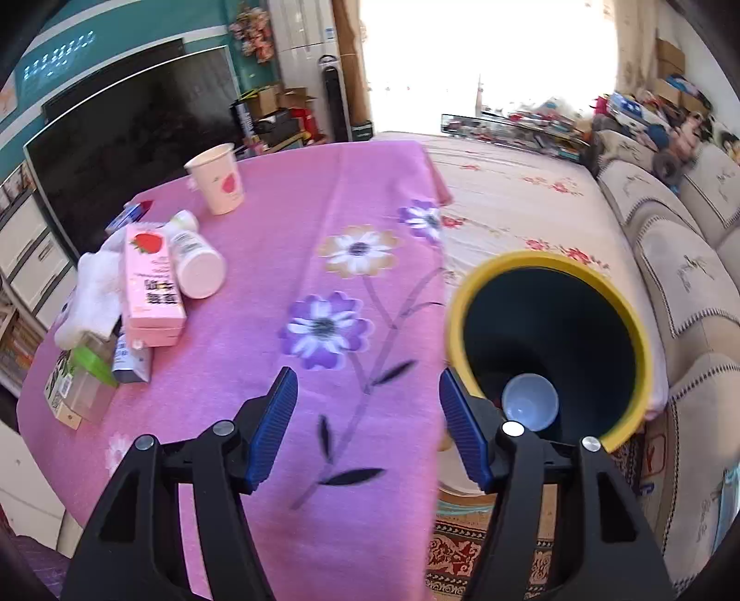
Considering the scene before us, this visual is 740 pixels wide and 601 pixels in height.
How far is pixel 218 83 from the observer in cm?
126.4

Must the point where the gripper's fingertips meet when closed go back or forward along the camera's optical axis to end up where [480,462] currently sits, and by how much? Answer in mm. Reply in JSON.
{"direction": "back", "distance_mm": 63}

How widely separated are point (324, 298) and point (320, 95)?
239.4cm

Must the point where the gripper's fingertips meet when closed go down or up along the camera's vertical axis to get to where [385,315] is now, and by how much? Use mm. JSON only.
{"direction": "up", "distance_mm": 28}

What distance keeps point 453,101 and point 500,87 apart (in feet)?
1.55

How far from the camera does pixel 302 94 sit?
1753 millimetres

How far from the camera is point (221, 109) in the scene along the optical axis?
140.6 centimetres

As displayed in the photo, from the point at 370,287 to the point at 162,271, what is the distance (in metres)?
0.18

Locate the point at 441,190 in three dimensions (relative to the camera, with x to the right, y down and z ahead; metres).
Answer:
(0.123, -0.186, 0.436)

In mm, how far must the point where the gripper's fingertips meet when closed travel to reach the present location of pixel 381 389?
40

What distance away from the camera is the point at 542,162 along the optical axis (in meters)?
1.56

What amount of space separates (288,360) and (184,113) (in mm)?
1890

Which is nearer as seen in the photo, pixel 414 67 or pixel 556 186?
pixel 556 186

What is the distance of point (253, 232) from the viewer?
29.3 cm

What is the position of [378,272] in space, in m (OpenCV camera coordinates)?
(0.009, -0.024, 0.229)

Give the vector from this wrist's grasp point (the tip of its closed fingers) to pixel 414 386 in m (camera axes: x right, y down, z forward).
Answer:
(0.027, 0.014, 0.034)

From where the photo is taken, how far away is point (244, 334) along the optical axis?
0.20 meters

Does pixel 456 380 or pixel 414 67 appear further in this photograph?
pixel 414 67

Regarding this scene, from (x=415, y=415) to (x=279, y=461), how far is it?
0.08m

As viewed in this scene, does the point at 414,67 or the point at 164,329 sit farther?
the point at 414,67

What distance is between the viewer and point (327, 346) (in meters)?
0.19

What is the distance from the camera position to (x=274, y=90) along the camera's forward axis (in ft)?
5.09

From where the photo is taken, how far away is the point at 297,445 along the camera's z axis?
0.15 m

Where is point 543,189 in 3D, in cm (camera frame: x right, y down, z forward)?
(99.7, -63.9, 129.5)

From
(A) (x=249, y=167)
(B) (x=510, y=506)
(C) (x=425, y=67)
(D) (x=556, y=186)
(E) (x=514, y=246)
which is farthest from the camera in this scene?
(C) (x=425, y=67)

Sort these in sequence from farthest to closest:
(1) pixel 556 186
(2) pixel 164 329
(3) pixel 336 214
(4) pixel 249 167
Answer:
(1) pixel 556 186, (4) pixel 249 167, (3) pixel 336 214, (2) pixel 164 329

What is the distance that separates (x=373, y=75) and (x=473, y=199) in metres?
1.85
